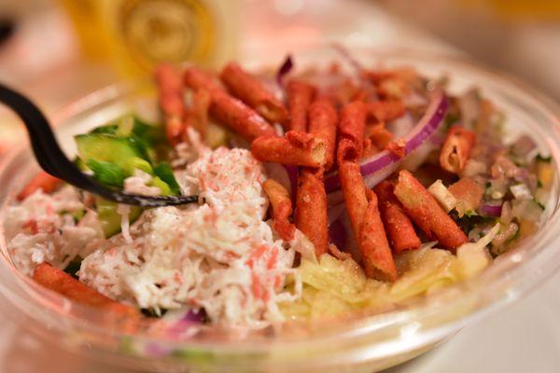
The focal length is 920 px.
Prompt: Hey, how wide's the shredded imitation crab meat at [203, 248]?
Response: 6.4 centimetres

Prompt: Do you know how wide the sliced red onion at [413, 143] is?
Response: 0.7 centimetres

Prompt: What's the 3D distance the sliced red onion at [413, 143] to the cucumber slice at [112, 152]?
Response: 9.8 centimetres

